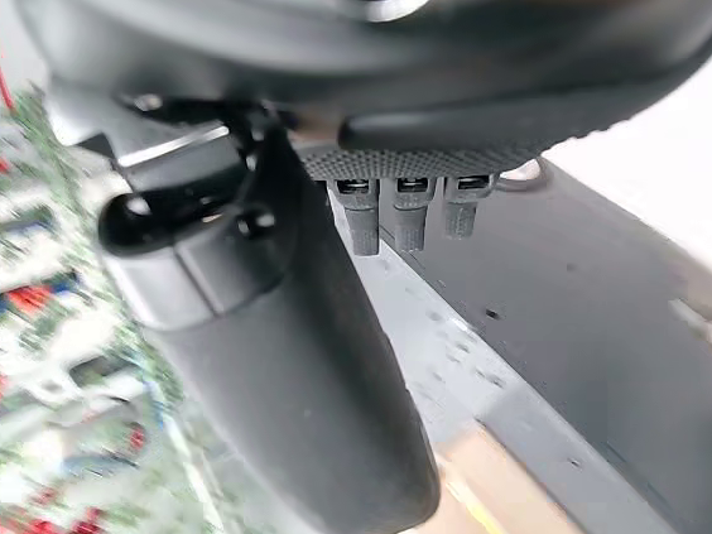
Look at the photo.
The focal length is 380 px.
Guess how far the spot at pixel 625,232 is from the lens. I need it in inches. Just the number.
22.0

If I'm looking through this camera, how far away is the spot at pixel 638,410? I need it in inches. Just the number.
13.6

Tell me how far into the scene the spot at pixel 213,370 sits, measured from the camera. I need it in inches. Just the number.
2.4

Is the spot at pixel 344,268 located more distant from the camera compared to the spot at pixel 552,357? (Y/N)
N

Figure out whether the spot at pixel 575,298 or the spot at pixel 399,508 is nearer the camera.
spot at pixel 399,508

